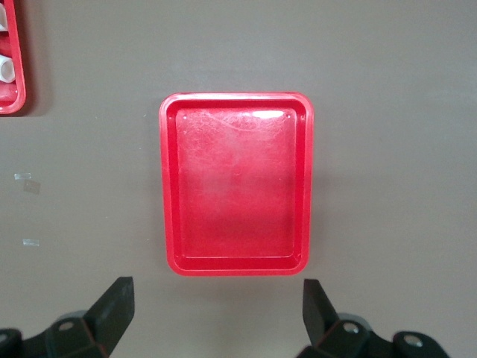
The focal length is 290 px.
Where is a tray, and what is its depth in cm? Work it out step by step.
Pixel: (235, 187)
Edges: (236, 93), (236, 275)
Size in pixels = 275 - 93 = 182 px
Actual size ≈ 32.9 cm
Depth = focal length * actual size / size in pixels = 290 * 32.9 / 182 = 52.4 cm
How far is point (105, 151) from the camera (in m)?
0.532
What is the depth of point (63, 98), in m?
0.516
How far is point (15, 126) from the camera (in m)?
0.524
